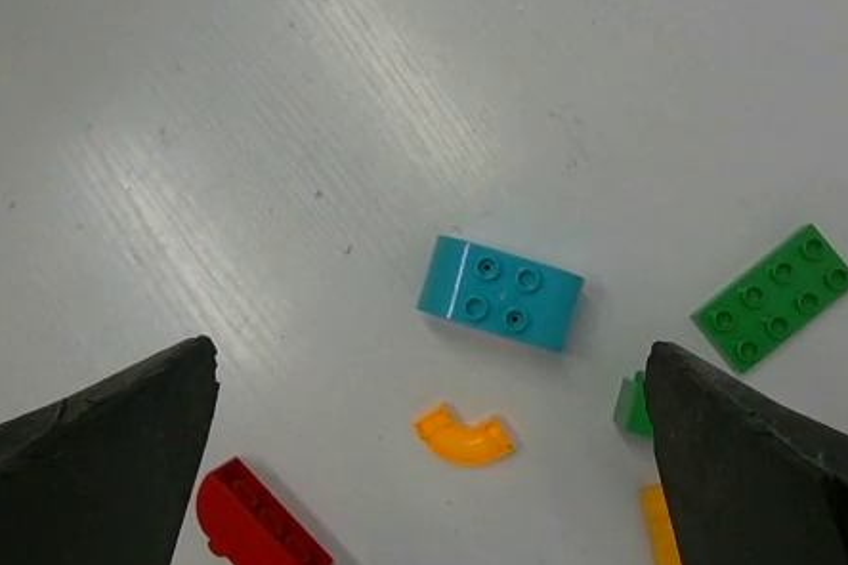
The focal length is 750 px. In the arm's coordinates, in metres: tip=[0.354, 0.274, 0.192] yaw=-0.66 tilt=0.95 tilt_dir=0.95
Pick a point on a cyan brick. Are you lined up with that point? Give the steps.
Cyan brick: at (499, 292)
Going straight down, the gripper lands at: (467, 338)
Error right in the picture ≈ 0.014 m
Error up in the picture ≈ 0.019 m
Picture right, in the arm's axes = (cos(yaw), sin(yaw)) = (cos(-0.66), sin(-0.66)) = (0.790, -0.613)
Picture up, in the arm's axes = (-sin(yaw), cos(yaw)) = (0.613, 0.790)
Move = error right × picture right + error up × picture up = 0.014 × (0.790, -0.613) + 0.019 × (0.613, 0.790) = (0.023, 0.006) m
Target = tip + move = (0.354, 0.274) + (0.023, 0.006) = (0.377, 0.280) m
Length of the move = √(0.023² + 0.006²) = 0.024 m
Lined up (within 0.02 m)? 0.024 ≥ 0.02, so no
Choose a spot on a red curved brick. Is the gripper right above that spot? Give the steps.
Red curved brick: at (266, 529)
Going straight down, the gripper lands at: (467, 338)
Error right in the picture ≈ -0.079 m
Error up in the picture ≈ -0.076 m
Picture right, in the arm's axes = (cos(yaw), sin(yaw)) = (cos(-0.66), sin(-0.66)) = (0.790, -0.613)
Picture up, in the arm's axes = (-sin(yaw), cos(yaw)) = (0.613, 0.790)
Move = error right × picture right + error up × picture up = -0.079 × (0.790, -0.613) + (-0.076) × (0.613, 0.790) = (-0.109, -0.012) m
Target = tip + move = (0.354, 0.274) + (-0.109, -0.012) = (0.245, 0.262) m
Length of the move = √((-0.109)² + (-0.012)²) = 0.110 m
Lined up (within 0.02 m)? 0.110 ≥ 0.02, so no
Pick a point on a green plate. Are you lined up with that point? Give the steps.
Green plate: at (772, 298)
Going straight down, the gripper lands at: (467, 338)
Error right in the picture ≈ 0.129 m
Error up in the picture ≈ 0.019 m
Picture right, in the arm's axes = (cos(yaw), sin(yaw)) = (cos(-0.66), sin(-0.66)) = (0.790, -0.613)
Picture up, in the arm's axes = (-sin(yaw), cos(yaw)) = (0.613, 0.790)
Move = error right × picture right + error up × picture up = 0.129 × (0.790, -0.613) + 0.019 × (0.613, 0.790) = (0.114, -0.064) m
Target = tip + move = (0.354, 0.274) + (0.114, -0.064) = (0.468, 0.210) m
Length of the move = √(0.114² + (-0.064)²) = 0.131 m
Lined up (within 0.02 m)? 0.131 ≥ 0.02, so no
